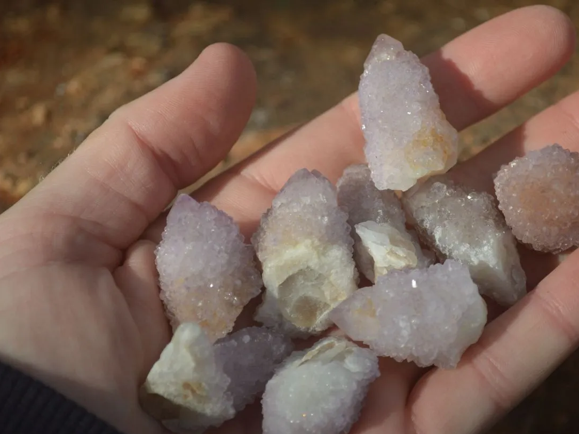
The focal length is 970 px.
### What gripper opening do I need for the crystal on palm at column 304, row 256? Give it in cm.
The breadth of the crystal on palm at column 304, row 256 is about 2.0cm.

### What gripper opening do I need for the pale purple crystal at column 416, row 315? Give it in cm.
The breadth of the pale purple crystal at column 416, row 315 is about 1.8cm.

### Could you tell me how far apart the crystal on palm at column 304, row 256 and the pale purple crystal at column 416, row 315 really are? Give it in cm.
Measured point to point, the crystal on palm at column 304, row 256 and the pale purple crystal at column 416, row 315 are 2.7cm apart.

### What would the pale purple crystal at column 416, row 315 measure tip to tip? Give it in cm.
Taking its longest dimension, the pale purple crystal at column 416, row 315 measures about 3.0cm.

